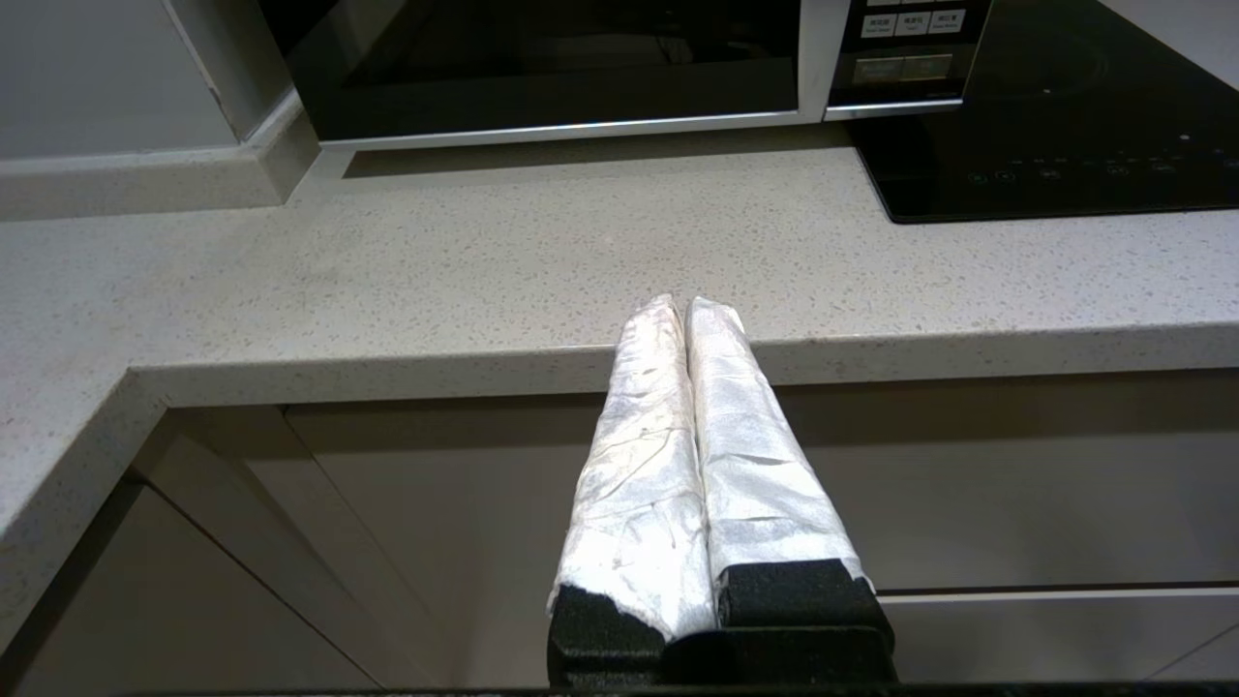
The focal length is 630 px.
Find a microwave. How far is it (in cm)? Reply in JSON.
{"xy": [423, 74], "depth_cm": 45.1}
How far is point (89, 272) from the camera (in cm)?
46.1
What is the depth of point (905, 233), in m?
0.41
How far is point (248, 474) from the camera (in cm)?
49.4
